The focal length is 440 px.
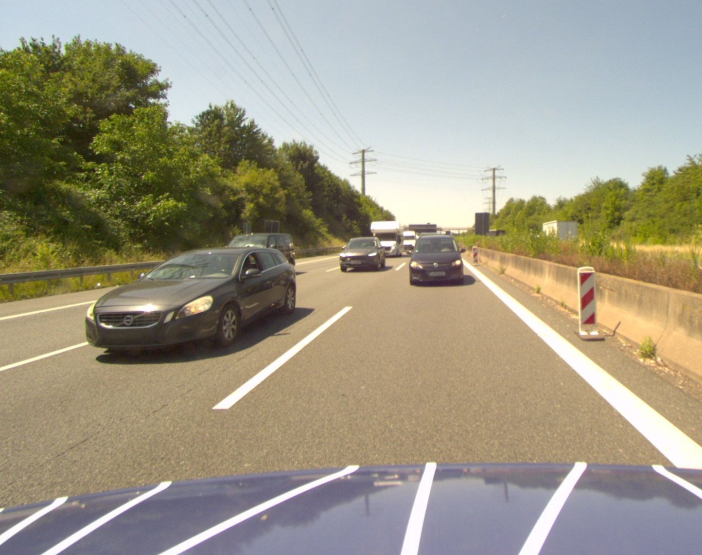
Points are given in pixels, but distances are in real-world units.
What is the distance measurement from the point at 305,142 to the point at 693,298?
253 ft

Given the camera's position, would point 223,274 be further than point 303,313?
No

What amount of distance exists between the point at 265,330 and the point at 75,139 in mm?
32163

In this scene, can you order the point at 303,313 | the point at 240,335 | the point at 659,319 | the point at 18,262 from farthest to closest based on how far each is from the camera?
the point at 18,262 → the point at 303,313 → the point at 240,335 → the point at 659,319

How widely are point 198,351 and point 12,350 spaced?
3986 mm

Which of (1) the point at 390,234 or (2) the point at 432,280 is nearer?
(2) the point at 432,280

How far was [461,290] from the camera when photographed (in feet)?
43.6

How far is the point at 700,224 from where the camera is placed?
3831 centimetres

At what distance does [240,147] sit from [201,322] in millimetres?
51434

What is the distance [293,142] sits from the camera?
79.3m

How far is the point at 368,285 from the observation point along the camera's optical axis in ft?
52.1

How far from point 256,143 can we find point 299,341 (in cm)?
4827

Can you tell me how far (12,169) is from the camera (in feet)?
79.8

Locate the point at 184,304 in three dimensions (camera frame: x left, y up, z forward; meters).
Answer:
(2.18, -0.34, 6.66)

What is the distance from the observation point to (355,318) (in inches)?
372

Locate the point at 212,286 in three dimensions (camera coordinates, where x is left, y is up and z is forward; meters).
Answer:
(2.06, -0.12, 7.47)

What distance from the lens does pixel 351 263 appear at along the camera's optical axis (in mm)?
20938

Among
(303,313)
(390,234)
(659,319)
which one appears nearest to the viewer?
(659,319)

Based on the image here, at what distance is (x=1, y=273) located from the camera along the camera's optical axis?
17564 millimetres

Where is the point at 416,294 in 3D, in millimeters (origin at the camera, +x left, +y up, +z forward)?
(-2021, -492, 12851)

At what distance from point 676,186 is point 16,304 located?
55862 mm

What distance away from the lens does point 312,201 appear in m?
67.6

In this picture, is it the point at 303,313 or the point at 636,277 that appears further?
the point at 303,313
